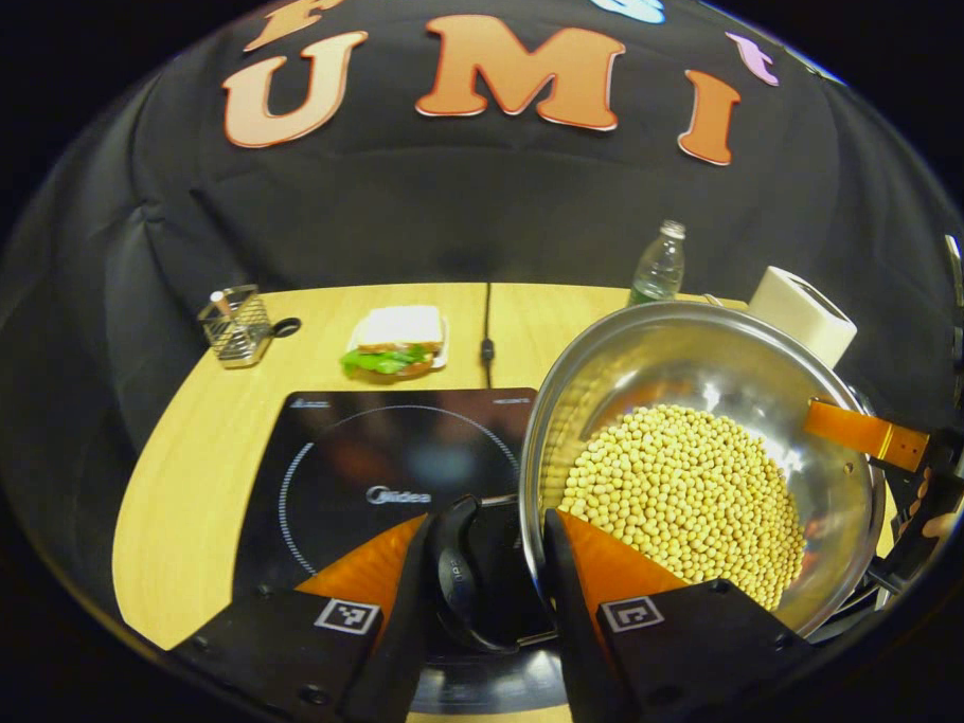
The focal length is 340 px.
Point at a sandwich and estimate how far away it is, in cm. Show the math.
Position in the image: (399, 333)
Endpoints: (353, 341), (443, 341)
Apparent size = 443 − 353 = 90 px
Physical size ≈ 11.9 cm
Distance = focal length × physical size / apparent size = 340 × 11.9 / 90 = 45.0 cm
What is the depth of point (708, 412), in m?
0.24
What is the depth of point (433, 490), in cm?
24.8
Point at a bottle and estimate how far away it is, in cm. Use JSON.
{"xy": [659, 273], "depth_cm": 39.4}
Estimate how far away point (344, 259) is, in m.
0.59
